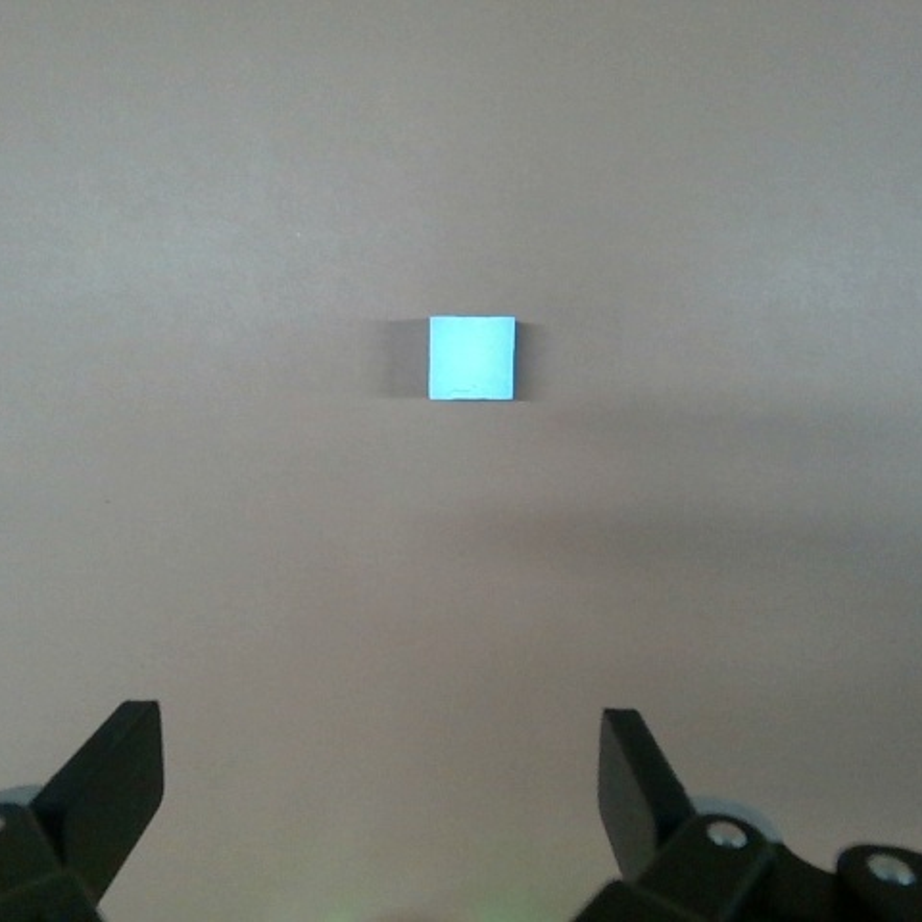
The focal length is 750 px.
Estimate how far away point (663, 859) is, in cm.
10.2
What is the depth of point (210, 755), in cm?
66.3
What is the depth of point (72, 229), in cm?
58.1
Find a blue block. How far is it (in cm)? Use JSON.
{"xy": [471, 346], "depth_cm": 53.6}
